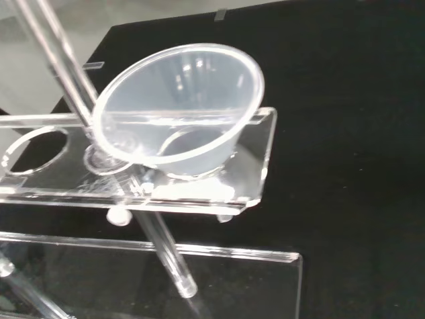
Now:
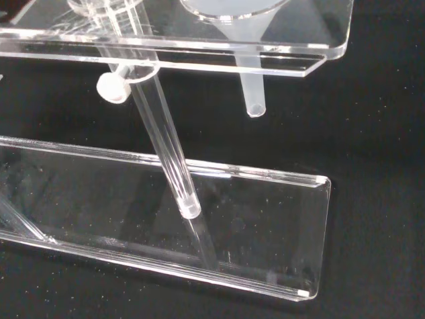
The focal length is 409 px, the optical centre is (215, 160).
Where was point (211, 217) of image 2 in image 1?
[206, 295]
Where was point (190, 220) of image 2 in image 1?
[189, 299]
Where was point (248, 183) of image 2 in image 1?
[234, 261]
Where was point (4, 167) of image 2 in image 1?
[34, 261]
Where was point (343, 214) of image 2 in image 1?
[313, 285]
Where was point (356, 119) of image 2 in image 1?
[322, 199]
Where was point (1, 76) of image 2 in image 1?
hidden
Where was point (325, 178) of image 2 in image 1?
[298, 254]
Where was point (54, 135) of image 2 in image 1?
[73, 229]
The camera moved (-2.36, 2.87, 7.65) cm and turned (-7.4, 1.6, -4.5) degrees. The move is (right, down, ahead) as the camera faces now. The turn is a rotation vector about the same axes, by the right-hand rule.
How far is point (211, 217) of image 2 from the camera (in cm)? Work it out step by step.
In image 1: (206, 295)
Lens distortion: small
Corrected for the turn = (206, 295) rotated by (7.4, -1.6, 4.5) degrees = (187, 237)
Parallax in x = 187 - 211 = -24 px
Pixels from centre = 187 - 215 = -28 px
Depth = (focal length * move right - pixels from centre * move ahead) / parallax = (409 * (-2.36) - (-28) * 7.65) / (-24) = (-965.24 - (-214.2)) / (-24) = -751.04 / (-24) = 31.3 cm
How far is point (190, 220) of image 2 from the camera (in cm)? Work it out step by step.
In image 1: (189, 299)
Lens distortion: small
Corrected for the turn = (189, 299) rotated by (7.4, -1.6, 4.5) degrees = (170, 240)
Parallax in x = 170 - 190 = -20 px
Pixels from centre = 170 - 215 = -45 px
Depth = (focal length * move right - pixels from centre * move ahead) / parallax = (409 * (-2.36) - (-45) * 7.65) / (-20) = (-965.24 - (-344.25)) / (-20) = -620.99 / (-20) = 31.0 cm
